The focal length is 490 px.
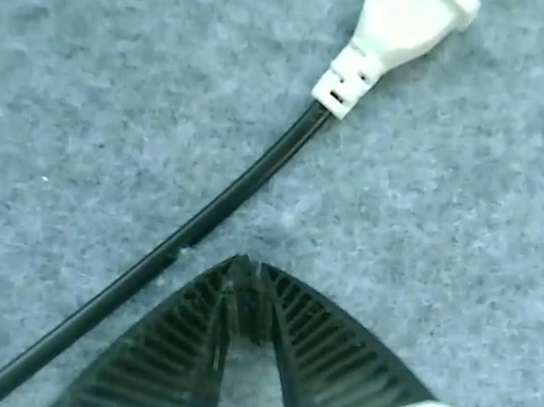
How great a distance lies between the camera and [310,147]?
131 millimetres

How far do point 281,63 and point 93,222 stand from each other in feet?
0.218

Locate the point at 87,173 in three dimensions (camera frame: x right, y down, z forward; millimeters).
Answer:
(-50, -8, 134)

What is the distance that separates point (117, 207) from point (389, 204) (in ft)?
0.241

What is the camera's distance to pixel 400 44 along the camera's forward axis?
0.112 m

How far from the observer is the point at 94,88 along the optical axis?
13.4cm

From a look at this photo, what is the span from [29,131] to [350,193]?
8.8cm

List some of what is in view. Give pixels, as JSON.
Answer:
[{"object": "black cable", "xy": [205, 221]}]

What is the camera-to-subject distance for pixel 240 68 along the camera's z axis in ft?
0.431

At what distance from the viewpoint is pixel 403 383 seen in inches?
3.47

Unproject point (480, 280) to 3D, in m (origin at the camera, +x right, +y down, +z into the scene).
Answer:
(0.056, 0.021, 0.130)

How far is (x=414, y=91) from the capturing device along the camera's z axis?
0.129m

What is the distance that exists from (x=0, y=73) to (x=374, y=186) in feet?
0.347

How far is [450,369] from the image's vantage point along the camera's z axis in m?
0.131

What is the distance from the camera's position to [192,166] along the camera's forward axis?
0.133m
